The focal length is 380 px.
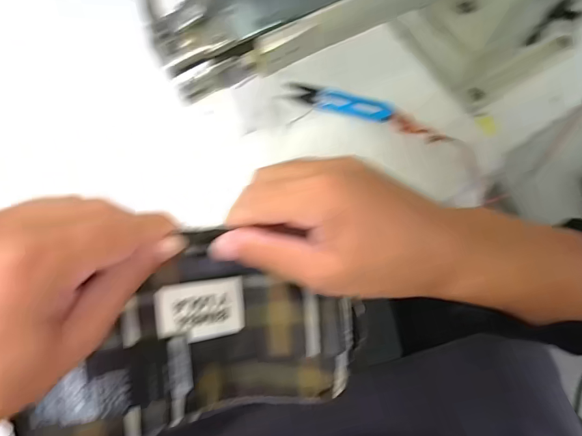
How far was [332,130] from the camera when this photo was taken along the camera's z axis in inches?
13.76

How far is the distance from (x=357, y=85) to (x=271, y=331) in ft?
0.92

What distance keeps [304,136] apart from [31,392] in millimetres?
269

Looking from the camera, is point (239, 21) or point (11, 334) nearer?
point (11, 334)

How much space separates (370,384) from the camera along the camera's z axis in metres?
0.47

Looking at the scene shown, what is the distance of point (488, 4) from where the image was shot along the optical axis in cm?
29.3

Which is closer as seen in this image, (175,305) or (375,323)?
(175,305)

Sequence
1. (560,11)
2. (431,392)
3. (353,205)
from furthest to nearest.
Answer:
(431,392)
(560,11)
(353,205)

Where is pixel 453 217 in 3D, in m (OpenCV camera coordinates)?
(0.088, 0.000, 0.207)

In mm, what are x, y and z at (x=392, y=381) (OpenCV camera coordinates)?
(121, 195, 458)

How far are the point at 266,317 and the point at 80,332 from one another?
0.11 metres

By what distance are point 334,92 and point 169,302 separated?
0.24 m

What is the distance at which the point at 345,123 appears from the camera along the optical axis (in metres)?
0.35

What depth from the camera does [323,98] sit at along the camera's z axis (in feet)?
1.19

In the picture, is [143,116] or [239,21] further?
[143,116]

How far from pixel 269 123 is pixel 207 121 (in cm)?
5.8

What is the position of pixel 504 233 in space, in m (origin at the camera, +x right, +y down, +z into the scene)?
(0.115, 0.009, 0.206)

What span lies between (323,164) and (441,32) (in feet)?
0.78

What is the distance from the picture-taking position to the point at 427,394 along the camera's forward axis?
0.44 m

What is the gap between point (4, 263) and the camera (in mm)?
143

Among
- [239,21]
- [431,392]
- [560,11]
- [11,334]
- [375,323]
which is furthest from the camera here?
[375,323]

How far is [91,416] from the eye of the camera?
0.20m

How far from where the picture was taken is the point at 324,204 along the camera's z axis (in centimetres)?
19.0
